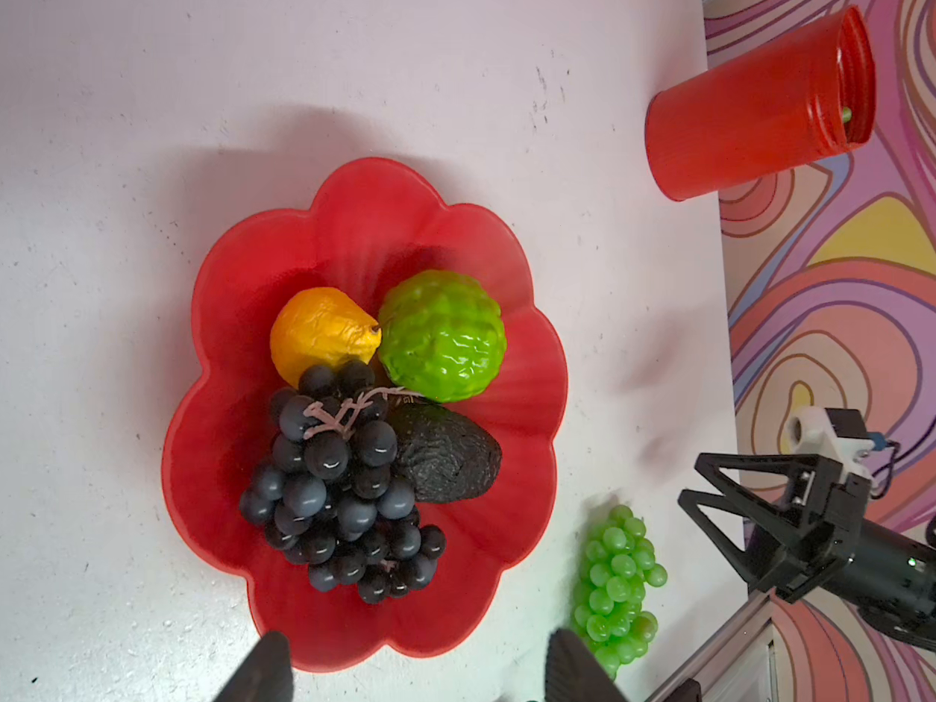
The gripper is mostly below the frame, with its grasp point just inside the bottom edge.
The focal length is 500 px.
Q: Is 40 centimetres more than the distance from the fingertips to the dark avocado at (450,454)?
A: Yep.
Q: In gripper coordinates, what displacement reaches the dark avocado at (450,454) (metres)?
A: Shift 0.022 metres to the right, 0.075 metres down and 0.171 metres forward.
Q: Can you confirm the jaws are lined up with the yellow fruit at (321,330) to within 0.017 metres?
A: Nope.
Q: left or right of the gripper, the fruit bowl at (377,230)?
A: For the fruit bowl at (377,230), it's left.
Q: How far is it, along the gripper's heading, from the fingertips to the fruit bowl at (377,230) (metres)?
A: It's 0.233 metres.
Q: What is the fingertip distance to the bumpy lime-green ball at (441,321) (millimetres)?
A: 193 millimetres away.
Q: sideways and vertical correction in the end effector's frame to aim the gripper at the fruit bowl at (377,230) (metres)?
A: To center the fruit bowl at (377,230) on the tool axis, the gripper moves 0.020 metres to the left and 0.028 metres up.
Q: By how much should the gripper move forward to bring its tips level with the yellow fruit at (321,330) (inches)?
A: Approximately 6.5 inches.
